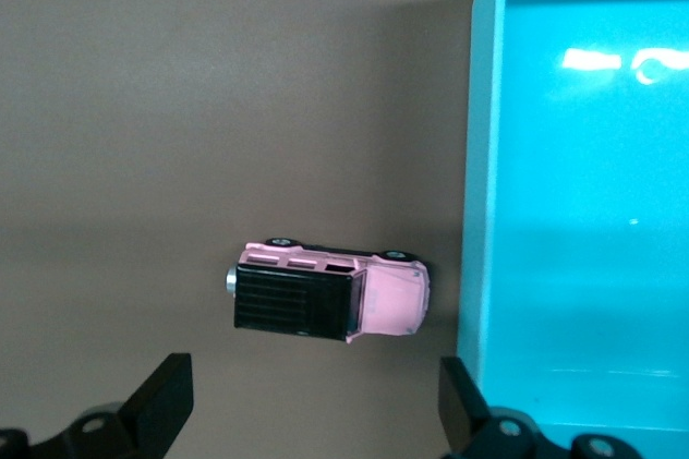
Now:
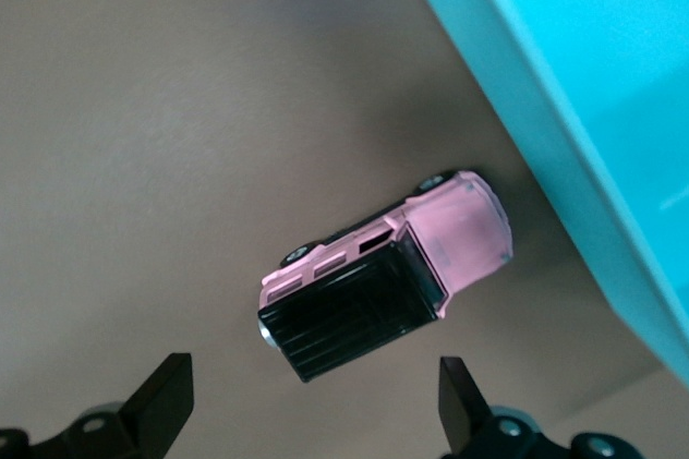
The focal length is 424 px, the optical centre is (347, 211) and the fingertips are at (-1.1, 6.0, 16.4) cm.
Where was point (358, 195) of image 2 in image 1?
[345, 232]
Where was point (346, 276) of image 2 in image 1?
[308, 278]
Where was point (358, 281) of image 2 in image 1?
[313, 286]
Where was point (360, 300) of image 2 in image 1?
[307, 299]
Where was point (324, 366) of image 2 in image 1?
[255, 325]
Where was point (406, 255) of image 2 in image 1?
[352, 289]
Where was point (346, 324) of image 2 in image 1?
[287, 307]
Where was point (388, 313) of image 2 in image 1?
[318, 318]
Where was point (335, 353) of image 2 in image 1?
[267, 321]
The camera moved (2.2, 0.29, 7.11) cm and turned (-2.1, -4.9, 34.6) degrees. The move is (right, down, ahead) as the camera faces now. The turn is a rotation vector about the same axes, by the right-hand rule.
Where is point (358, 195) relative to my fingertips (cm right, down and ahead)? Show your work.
In image 1: (345, 232)
Lens distortion: small
Without the rotation = (345, 232) rotated by (2.1, 4.9, -34.6) degrees = (387, 204)
Disparity in x = 387 − 358 = 29 px
Pixels from centre = 387 − 347 = 40 px
Depth = (focal length × move right − pixels from centre × move ahead) ÷ disparity = (424 × 2.2 − 40 × 7.11) ÷ 29 = (932.8 − 284.4) ÷ 29 = 648.4 ÷ 29 = 22.4 cm
Right of the camera = (x − centre x) × depth ÷ focal length = (358 − 347) × 22.4 ÷ 424 = 0.6 cm
Down from the camera = (y − centre y) × depth ÷ focal length = (195 − 211) × 22.4 ÷ 424 = -0.8 cm
From the fingertips = (right, down, depth) − fingertips = (0.6, -0.8, 22.4) − (-1.1, 6.0, 16.4) = (1.7, -6.8, 6.0) cm
Between the fingers? no
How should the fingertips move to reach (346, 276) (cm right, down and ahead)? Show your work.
In image 1: (308, 278)
Lens distortion: small
Without the rotation = (308, 278) rotated by (2.1, 4.9, -34.6) degrees = (382, 263)
Disparity in x = 382 − 346 = 36 px
Pixels from centre = 382 − 347 = 35 px
Depth = (focal length × move right − pixels from centre × move ahead) ÷ disparity = (424 × 2.2 − 35 × 7.11) ÷ 36 = (932.8 − 248.85) ÷ 36 = 683.95 ÷ 36 = 19.0 cm
Right of the camera = (x − centre x) × depth ÷ focal length = (346 − 347) × 19.0 ÷ 424 = 0.0 cm
Down from the camera = (y − centre y) × depth ÷ focal length = (276 − 211) × 19.0 ÷ 424 = 2.9 cm
From the fingertips = (right, down, depth) − fingertips = (0.0, 2.9, 19.0) − (-1.1, 6.0, 16.4) = (1.1, -3.1, 2.6) cm
Between the fingers? no
